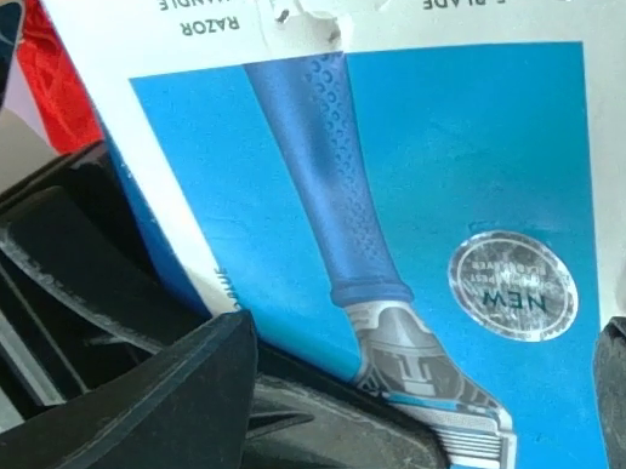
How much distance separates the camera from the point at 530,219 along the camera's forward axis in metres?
0.139

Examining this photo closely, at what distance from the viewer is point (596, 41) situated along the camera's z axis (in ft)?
0.379

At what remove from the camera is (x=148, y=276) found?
0.677 ft

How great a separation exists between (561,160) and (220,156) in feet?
0.228

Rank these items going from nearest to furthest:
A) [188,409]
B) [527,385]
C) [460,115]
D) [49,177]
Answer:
1. [188,409]
2. [460,115]
3. [527,385]
4. [49,177]

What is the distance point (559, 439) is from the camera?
0.167 metres

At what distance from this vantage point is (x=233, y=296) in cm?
18.8

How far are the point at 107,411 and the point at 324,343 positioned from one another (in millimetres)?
89

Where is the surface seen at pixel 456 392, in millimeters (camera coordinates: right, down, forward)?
(33, 36, 174)

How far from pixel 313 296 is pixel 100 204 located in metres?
0.078

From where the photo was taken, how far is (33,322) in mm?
197

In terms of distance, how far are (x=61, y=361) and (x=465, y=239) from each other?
4.21 inches

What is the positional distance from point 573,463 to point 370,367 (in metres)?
0.051

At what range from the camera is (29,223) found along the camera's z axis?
0.664 feet

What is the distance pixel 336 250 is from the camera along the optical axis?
164mm

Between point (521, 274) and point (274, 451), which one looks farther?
point (274, 451)

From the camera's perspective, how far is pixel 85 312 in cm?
19.4

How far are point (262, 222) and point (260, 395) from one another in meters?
0.046

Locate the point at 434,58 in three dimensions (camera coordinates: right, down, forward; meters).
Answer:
(0.021, -0.029, 0.129)

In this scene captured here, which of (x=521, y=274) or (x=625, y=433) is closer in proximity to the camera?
(x=625, y=433)

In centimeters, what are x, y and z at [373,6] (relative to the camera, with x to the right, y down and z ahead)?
(1.0, -3.7, 12.8)

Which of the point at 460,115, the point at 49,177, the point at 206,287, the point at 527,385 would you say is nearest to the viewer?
the point at 460,115
